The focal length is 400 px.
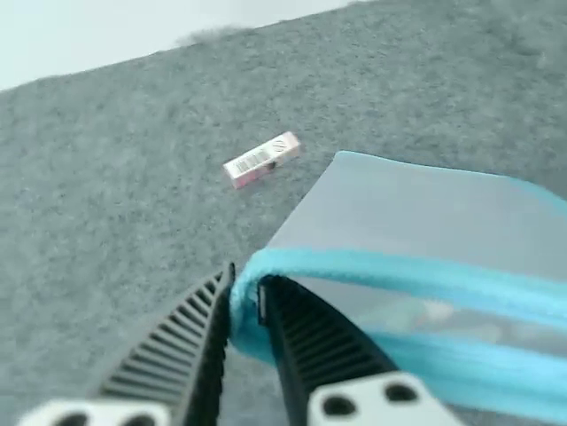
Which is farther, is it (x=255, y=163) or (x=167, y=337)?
(x=255, y=163)

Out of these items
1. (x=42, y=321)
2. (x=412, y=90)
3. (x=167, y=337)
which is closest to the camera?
(x=167, y=337)

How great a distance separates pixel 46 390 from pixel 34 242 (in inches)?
3.91

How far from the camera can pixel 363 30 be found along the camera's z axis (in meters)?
0.342

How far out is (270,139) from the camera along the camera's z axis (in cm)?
30.4

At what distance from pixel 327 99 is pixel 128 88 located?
16.7 centimetres

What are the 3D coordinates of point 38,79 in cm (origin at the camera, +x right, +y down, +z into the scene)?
(-21.5, -12.0, 35.5)

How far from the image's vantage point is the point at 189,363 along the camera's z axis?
0.279 feet

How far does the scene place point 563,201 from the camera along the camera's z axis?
262mm

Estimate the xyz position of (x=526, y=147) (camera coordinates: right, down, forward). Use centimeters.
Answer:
(17.0, -4.7, 28.0)

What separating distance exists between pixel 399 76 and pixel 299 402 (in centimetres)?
29.5

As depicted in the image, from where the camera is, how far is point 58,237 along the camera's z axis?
0.278 meters

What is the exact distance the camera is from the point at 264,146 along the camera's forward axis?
0.300 metres

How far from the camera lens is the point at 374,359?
0.277ft

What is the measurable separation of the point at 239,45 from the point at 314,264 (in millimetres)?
291

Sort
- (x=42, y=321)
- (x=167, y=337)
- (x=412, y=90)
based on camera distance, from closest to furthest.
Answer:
1. (x=167, y=337)
2. (x=42, y=321)
3. (x=412, y=90)

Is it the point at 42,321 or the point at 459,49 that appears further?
the point at 459,49

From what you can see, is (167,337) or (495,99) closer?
(167,337)

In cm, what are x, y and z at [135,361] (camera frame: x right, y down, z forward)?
(-3.1, 3.1, 8.5)

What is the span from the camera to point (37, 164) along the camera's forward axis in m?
0.306

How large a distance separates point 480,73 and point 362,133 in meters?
0.106

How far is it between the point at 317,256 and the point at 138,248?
19.3 cm

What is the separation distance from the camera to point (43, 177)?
301 mm
